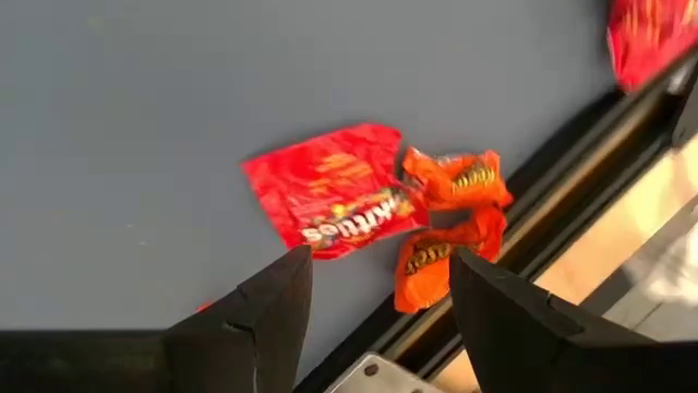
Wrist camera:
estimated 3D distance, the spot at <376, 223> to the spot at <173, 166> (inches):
3.9
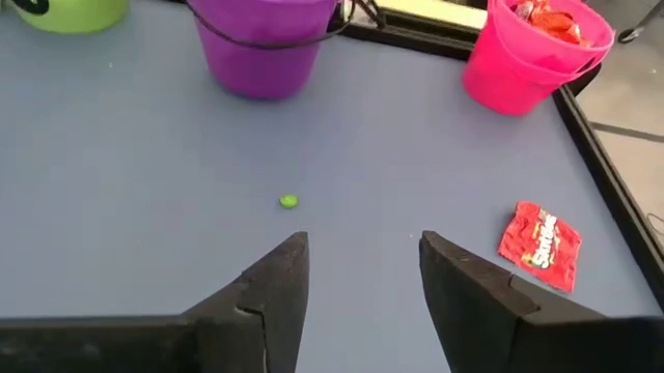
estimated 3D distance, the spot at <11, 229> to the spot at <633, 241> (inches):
22.6
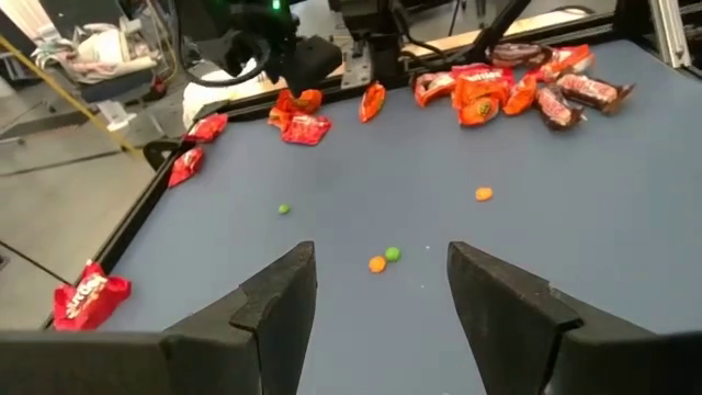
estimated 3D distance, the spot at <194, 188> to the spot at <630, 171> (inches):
21.3
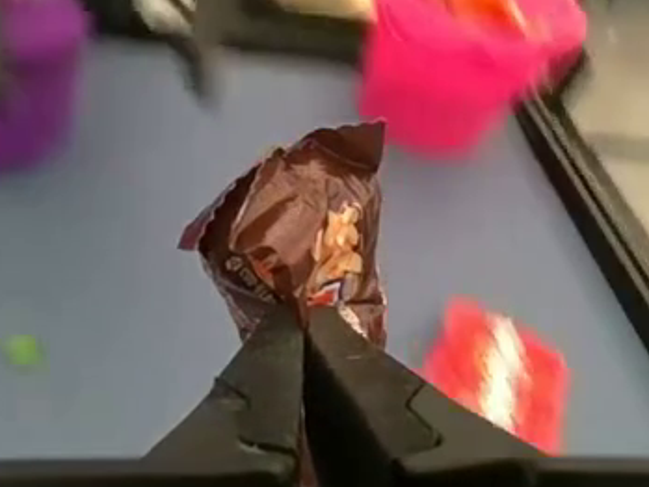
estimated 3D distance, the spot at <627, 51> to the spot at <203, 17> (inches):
124.3
